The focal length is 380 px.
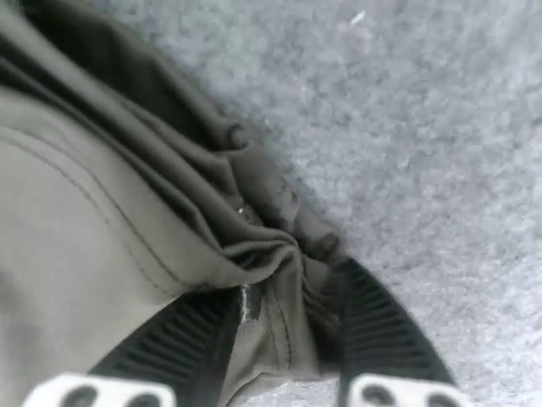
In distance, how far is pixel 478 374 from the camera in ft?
0.52

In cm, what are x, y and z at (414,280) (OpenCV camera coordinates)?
(4.5, 2.6, 12.8)

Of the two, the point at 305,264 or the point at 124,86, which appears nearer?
the point at 124,86

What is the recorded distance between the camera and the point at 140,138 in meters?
0.09

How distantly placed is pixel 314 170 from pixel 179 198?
0.122 feet

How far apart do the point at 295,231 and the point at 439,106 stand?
5.0 cm

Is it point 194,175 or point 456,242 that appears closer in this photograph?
point 194,175

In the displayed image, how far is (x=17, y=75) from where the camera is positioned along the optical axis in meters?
0.09

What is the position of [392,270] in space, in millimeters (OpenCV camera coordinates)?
(37, 22, 126)

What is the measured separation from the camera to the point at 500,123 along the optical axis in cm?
9.8

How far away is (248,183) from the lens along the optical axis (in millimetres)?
101

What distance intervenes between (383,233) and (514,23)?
0.06 meters

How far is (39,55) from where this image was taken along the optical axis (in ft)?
0.27

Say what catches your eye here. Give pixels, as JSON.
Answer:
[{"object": "olive shirt", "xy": [102, 220]}]

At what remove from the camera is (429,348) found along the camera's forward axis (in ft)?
0.29

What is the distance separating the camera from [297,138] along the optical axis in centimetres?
10.0

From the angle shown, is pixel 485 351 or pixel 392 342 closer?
pixel 392 342
